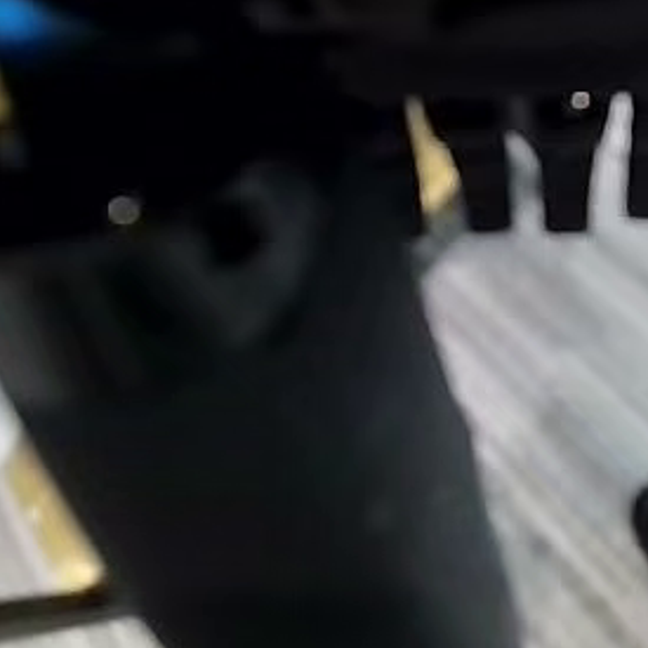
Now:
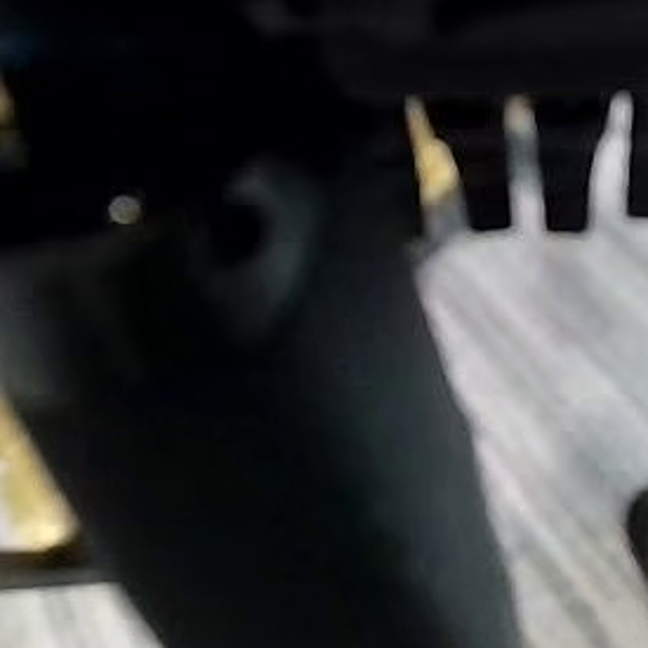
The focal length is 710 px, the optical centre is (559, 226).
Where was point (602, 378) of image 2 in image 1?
[599, 382]
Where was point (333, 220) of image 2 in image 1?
on the gripper
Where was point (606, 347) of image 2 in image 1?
[601, 353]
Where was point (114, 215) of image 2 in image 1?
on the gripper
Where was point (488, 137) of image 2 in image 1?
on the gripper
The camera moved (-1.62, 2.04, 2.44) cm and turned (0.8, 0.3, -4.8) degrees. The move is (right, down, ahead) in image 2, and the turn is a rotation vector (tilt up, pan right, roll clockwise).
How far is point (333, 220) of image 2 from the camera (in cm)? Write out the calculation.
Same point in image 1: it moves with the camera, so can't triangulate
Depth ≈ 7.8 cm
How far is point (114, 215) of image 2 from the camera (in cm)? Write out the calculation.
Same point in image 1: it moves with the camera, so can't triangulate
Depth ≈ 6.5 cm
